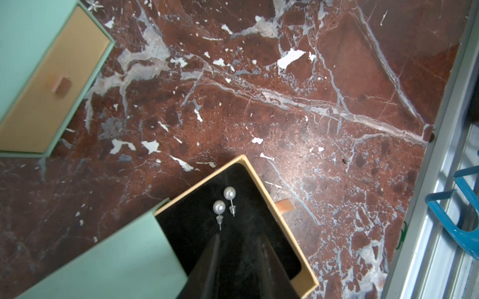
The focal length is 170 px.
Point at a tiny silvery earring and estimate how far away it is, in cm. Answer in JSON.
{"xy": [218, 206], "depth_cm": 10.7}
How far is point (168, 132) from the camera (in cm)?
12.9
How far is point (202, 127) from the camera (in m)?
0.13
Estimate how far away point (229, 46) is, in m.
0.14
